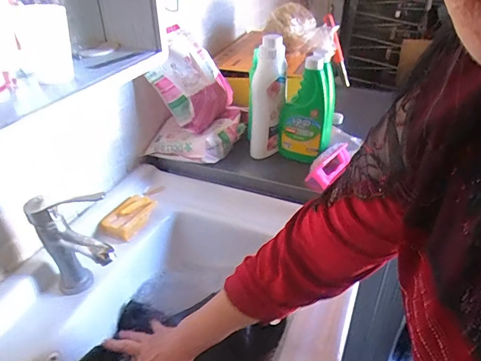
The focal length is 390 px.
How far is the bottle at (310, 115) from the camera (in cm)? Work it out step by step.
Opposite edges: (315, 53), (300, 162)
True size ≈ 22.9 cm
Size in the image = sqrt((315 - 300)^2 + (162 - 53)^2) = 110 px
Distance from the camera = focal length * true size / size in the image = 390 * 22.9 / 110 = 81.2 cm
